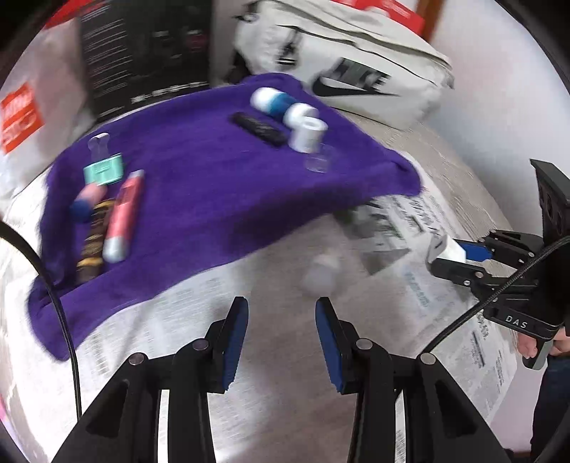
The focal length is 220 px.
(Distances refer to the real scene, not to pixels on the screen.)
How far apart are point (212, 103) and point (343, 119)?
0.163 metres

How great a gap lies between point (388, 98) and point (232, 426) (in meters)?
0.429

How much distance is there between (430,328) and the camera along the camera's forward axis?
0.142m

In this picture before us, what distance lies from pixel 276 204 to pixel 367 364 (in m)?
0.101

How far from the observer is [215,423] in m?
0.096

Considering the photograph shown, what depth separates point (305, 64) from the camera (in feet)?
0.752

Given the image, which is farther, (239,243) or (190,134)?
(190,134)

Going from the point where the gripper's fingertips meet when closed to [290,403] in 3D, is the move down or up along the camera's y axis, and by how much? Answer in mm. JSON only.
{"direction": "down", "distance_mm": 61}

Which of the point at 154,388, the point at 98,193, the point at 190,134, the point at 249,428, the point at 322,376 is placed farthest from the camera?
the point at 190,134

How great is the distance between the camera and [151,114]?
19.0 cm

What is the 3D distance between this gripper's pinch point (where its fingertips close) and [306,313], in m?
0.023

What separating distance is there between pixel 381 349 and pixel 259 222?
0.322 ft

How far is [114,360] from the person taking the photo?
0.103 metres

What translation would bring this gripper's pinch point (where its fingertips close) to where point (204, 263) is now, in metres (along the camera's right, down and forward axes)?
(-0.049, -0.025, 0.003)

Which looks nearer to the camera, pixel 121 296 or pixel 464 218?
pixel 121 296

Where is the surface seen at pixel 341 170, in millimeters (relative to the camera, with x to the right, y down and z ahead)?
(61, -79, 209)

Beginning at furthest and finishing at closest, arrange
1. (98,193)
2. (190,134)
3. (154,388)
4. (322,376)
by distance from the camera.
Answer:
(190,134) → (98,193) → (322,376) → (154,388)

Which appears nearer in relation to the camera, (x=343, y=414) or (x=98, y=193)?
(x=343, y=414)

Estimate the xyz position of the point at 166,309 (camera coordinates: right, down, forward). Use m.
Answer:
(-0.077, 0.042, 0.129)

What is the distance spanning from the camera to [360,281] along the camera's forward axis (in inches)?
6.26

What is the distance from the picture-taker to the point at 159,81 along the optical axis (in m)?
0.228

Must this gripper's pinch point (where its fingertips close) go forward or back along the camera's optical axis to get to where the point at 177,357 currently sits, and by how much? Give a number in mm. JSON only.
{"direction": "back", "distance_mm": 64}

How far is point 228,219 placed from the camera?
4.88 inches

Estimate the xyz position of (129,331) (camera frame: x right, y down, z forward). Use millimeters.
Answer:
(-105, 58, 116)

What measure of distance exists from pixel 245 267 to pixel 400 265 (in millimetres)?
131

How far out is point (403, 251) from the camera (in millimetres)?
179

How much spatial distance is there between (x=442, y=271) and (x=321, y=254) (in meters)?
0.113
